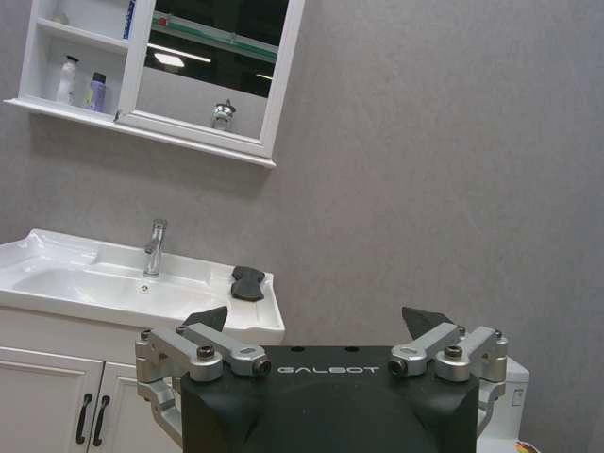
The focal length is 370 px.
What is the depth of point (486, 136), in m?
1.34
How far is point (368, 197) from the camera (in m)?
1.31
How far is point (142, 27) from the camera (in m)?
1.05
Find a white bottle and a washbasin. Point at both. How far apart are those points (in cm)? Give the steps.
White bottle: pixel (66, 89), depth ~ 108.2 cm
Washbasin: pixel (53, 273), depth ~ 102.9 cm
Offset across the image ~ 54.2 cm
Depth offset = 108.2 - 102.9 = 5.3 cm
Distance = sqrt(offset across the image**2 + depth offset**2) = sqrt(54.2**2 + 5.3**2) = 54.5 cm
